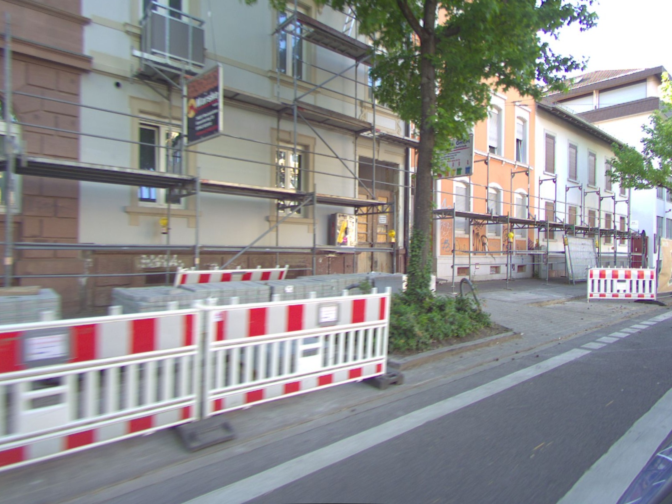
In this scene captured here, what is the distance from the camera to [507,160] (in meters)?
17.9

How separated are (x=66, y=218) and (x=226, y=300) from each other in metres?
3.74

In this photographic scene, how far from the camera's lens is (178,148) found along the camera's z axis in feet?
30.0

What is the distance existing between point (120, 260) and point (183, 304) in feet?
11.7

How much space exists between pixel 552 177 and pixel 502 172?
491cm

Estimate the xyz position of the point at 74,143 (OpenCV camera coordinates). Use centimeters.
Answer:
(-481, -193, 765)

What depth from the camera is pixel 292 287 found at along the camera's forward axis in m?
6.99

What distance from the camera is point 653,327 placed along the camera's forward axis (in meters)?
8.35

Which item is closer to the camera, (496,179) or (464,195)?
(464,195)

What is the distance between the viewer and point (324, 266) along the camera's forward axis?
11413 millimetres

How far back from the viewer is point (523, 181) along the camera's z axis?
1862 cm

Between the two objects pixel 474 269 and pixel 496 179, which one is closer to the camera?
pixel 474 269

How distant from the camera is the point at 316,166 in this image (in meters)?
11.2

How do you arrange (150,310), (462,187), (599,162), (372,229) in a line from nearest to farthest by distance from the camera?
(150,310)
(372,229)
(462,187)
(599,162)

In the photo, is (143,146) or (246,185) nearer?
(246,185)

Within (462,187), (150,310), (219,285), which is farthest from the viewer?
(462,187)

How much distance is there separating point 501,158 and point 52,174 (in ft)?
52.0

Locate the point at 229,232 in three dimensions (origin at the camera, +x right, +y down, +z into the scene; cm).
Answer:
(-247, -45, 967)

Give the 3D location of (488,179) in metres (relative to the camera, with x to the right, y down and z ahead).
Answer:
(6.10, -2.79, 16.68)

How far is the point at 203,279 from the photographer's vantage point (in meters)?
6.87

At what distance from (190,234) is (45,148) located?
9.72ft

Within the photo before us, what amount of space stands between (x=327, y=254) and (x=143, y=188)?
4.87 meters

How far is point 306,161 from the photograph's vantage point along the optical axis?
36.6 ft
